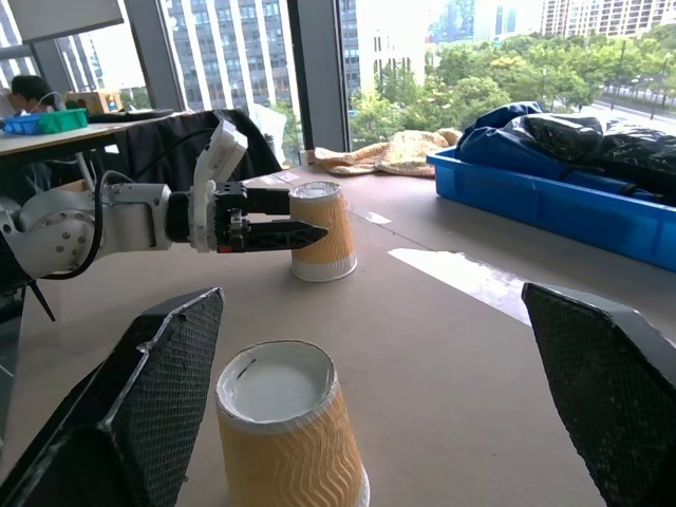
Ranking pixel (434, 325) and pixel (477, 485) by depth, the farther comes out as pixel (434, 325).
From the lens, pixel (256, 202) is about 40.2 cm away.
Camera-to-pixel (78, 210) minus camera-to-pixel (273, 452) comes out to 18.8 cm.
